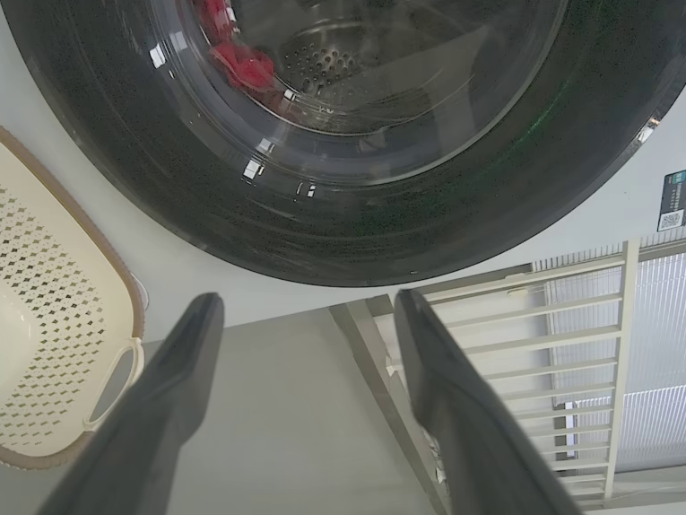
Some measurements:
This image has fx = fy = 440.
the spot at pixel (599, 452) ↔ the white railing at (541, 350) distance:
891 mm
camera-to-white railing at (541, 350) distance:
1801 mm
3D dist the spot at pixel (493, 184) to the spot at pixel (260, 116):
221 mm
